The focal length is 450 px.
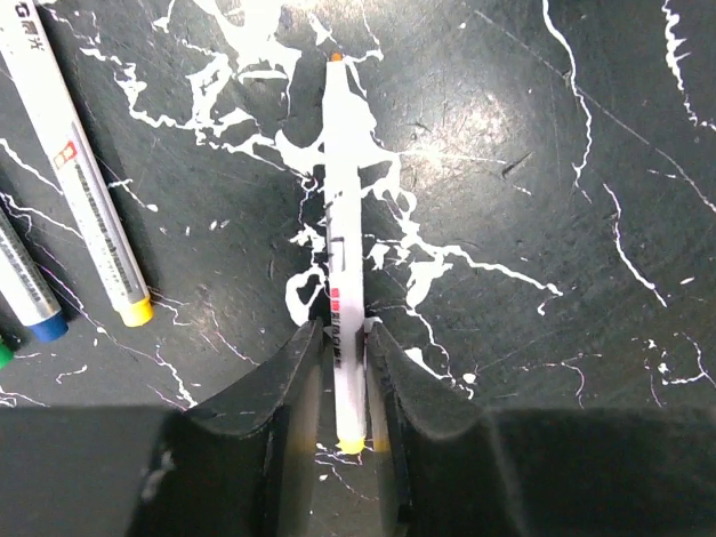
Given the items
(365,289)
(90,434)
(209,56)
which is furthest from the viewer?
(365,289)

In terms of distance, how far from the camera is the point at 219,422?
0.224ft

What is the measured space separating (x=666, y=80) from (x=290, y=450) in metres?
0.135

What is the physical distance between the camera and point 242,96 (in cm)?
11.8

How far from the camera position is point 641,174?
13.4cm

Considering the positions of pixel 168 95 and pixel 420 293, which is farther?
pixel 420 293

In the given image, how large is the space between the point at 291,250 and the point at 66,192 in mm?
62

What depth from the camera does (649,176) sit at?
135 mm

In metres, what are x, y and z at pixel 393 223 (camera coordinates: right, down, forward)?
(0.011, -0.014, 0.135)

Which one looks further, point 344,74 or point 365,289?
point 365,289

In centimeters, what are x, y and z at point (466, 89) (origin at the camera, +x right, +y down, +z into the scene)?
(2.9, -4.8, 12.1)

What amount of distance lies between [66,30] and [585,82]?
0.135 m

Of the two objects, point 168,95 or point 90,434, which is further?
point 168,95

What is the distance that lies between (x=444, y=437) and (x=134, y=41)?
0.119 metres

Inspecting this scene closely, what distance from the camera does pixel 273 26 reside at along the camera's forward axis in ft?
0.366

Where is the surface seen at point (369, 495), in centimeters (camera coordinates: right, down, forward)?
(0.5, 9.4, 18.5)

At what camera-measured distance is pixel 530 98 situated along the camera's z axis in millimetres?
123

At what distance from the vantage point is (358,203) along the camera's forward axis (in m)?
0.129

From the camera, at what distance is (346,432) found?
0.152 metres

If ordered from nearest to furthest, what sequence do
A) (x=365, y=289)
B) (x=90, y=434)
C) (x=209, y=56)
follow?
(x=90, y=434), (x=209, y=56), (x=365, y=289)

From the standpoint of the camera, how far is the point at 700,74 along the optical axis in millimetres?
124

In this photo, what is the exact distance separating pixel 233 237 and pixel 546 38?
0.333 feet
